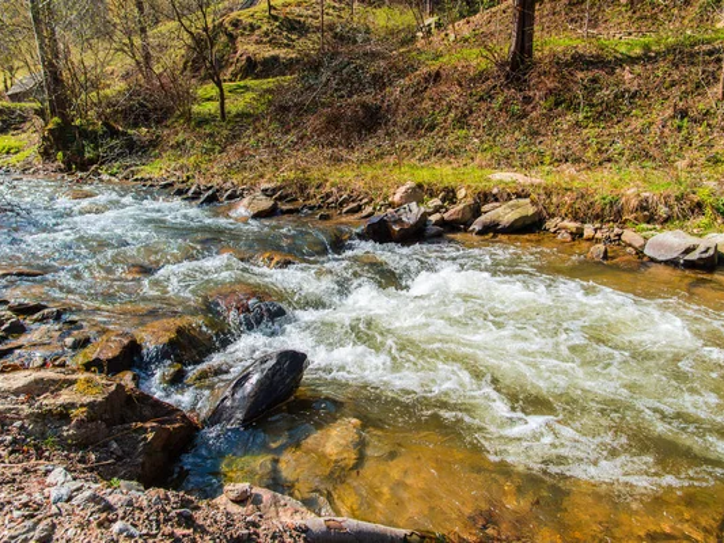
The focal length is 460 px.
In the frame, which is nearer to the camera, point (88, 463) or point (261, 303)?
point (88, 463)

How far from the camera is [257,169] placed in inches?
579

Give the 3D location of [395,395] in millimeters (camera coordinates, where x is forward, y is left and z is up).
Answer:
(4879, -358, -1320)

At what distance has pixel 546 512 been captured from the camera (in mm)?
3399

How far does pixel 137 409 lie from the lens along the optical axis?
383 centimetres

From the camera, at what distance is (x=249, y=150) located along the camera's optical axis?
1631cm

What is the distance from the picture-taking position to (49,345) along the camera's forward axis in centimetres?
520

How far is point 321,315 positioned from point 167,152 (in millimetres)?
13704

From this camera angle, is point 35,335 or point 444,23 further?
point 444,23

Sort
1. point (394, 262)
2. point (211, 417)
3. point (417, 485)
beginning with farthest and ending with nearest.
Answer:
point (394, 262), point (211, 417), point (417, 485)

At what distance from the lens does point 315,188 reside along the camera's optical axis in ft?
42.0

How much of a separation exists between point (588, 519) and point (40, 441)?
3850 millimetres

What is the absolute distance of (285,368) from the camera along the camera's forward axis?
4763 millimetres

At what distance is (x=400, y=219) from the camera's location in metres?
10.1

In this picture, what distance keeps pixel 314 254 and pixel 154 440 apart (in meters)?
5.88

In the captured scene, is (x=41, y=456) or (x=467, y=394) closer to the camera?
(x=41, y=456)

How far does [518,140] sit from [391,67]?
7.99 metres

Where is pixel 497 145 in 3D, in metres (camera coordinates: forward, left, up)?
(14.02, -4.12, 3.82)

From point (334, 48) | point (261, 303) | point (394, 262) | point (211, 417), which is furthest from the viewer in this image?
point (334, 48)

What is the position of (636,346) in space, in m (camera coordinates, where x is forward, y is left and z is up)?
(5.79, -3.42, -0.94)

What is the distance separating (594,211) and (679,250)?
2.06 metres

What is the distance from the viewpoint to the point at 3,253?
8.25 metres

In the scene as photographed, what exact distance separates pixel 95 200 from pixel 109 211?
1496mm
